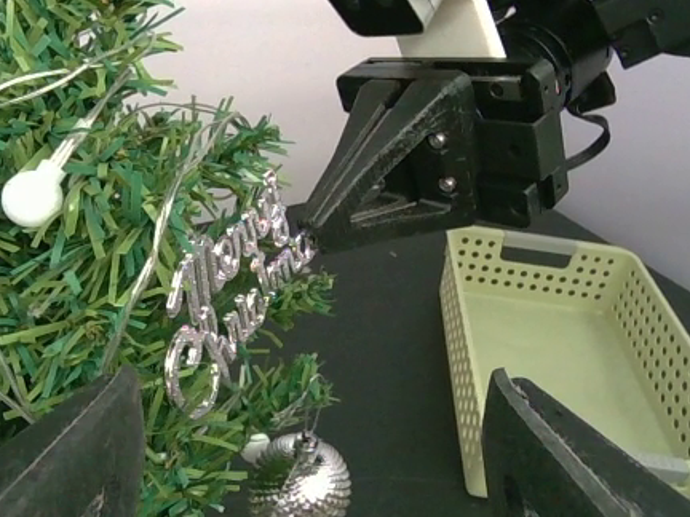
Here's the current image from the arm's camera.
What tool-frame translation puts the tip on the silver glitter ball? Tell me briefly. 7 mm to the left, 159 mm down and 115 mm forward, gripper frame.
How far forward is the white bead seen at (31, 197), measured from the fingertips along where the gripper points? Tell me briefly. About 75 mm.
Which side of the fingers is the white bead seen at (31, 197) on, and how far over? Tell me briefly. Best guess: 76 mm to the left.
